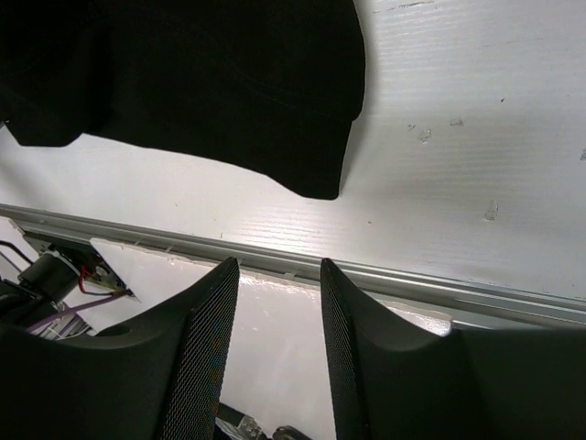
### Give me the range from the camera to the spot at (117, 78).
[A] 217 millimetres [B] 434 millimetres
[A]

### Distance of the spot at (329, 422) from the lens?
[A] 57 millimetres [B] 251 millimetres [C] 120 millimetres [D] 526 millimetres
[D]

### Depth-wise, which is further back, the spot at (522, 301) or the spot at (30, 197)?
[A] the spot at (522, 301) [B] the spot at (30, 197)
[B]

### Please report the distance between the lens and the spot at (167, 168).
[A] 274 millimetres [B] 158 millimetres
[A]

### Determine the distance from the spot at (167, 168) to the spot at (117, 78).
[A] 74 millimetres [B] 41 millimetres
[A]

